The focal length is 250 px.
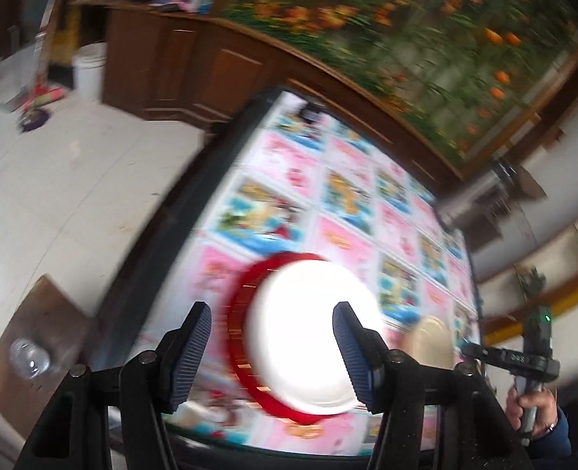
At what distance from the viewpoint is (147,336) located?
8.64 inches

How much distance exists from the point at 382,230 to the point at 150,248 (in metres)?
0.444

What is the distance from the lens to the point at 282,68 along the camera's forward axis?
3.769ft

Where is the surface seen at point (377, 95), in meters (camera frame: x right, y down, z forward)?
(0.507, -0.776, 1.203)

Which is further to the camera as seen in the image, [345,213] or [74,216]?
[74,216]

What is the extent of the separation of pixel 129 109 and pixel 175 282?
1583 mm

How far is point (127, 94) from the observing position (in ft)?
3.829

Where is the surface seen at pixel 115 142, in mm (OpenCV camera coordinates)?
(-983, -540, 1135)

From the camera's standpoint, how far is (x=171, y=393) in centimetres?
6.1

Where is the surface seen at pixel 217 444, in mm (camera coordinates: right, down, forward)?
(-71, 220, 190)

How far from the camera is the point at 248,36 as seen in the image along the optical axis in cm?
101.3

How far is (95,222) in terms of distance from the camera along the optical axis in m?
0.893

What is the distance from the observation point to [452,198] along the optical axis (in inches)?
26.57

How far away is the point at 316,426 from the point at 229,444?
0.365 ft

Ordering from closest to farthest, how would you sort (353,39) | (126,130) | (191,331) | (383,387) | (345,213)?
(383,387)
(191,331)
(345,213)
(353,39)
(126,130)

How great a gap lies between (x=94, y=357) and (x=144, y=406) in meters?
0.220

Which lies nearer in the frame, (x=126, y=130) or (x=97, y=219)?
(x=97, y=219)

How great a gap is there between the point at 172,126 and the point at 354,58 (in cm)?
116.8

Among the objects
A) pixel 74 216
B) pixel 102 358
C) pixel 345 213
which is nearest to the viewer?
pixel 102 358

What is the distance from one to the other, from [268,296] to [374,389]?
0.503ft

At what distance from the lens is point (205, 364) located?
234 millimetres

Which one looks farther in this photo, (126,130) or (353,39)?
(126,130)

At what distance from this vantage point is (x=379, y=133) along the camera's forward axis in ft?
4.404
